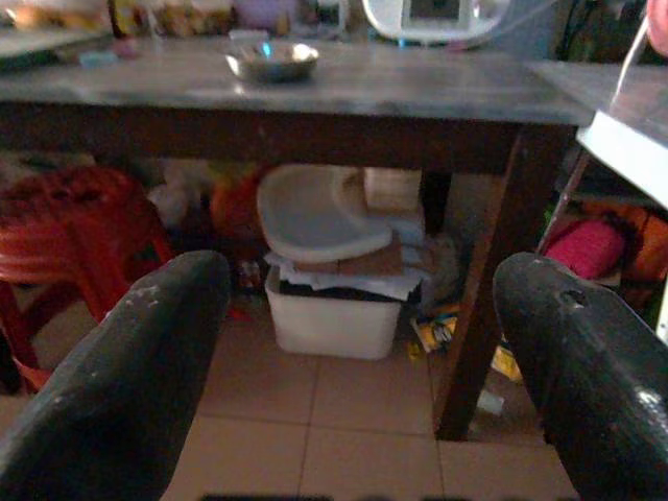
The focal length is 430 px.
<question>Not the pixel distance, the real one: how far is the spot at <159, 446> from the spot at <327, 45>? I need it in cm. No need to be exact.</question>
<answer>77 centimetres</answer>
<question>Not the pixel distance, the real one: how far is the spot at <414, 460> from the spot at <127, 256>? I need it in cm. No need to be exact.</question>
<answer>69 centimetres</answer>
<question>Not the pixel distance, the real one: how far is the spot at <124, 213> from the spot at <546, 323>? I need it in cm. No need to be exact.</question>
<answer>86 centimetres</answer>
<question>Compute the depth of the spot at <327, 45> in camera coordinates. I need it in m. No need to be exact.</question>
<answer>0.73 metres</answer>
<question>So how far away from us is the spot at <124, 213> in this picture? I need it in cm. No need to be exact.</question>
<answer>80 centimetres</answer>
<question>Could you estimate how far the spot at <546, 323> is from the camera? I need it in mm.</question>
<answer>76 millimetres</answer>
